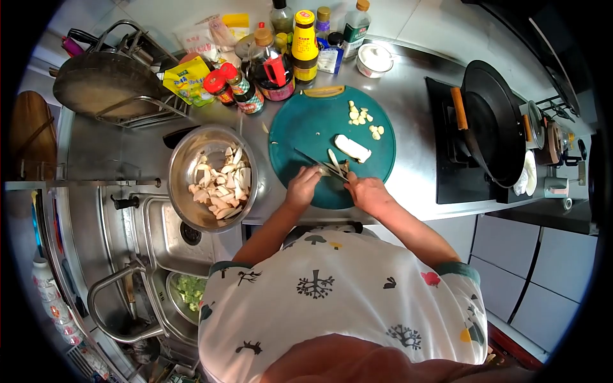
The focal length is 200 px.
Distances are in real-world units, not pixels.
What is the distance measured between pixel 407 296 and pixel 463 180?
551mm

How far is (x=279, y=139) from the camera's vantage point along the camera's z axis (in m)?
0.532

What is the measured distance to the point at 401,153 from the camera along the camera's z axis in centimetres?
53.8

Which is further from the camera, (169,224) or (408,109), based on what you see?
(169,224)

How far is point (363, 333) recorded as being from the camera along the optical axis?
15.5 cm

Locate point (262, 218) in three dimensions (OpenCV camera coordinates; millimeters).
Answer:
(-135, 124, 601)

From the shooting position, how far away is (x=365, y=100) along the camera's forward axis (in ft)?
1.720

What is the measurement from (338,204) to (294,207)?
0.461ft

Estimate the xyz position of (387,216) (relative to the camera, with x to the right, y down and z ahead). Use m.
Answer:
(0.170, 0.077, 0.376)

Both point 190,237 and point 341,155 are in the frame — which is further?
point 190,237

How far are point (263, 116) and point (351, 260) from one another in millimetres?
457

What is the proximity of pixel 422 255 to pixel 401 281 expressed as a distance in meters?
0.137

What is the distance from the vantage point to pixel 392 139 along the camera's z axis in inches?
20.87

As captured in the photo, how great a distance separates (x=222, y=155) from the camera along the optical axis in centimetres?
54.1

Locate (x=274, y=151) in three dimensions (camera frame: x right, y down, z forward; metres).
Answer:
(-0.085, -0.077, 0.535)

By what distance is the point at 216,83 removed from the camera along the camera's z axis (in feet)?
1.335

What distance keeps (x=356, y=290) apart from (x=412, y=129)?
50.9 cm

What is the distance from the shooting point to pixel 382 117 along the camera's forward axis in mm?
526

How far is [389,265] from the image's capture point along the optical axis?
0.251 meters

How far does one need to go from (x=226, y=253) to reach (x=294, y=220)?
26.5 centimetres
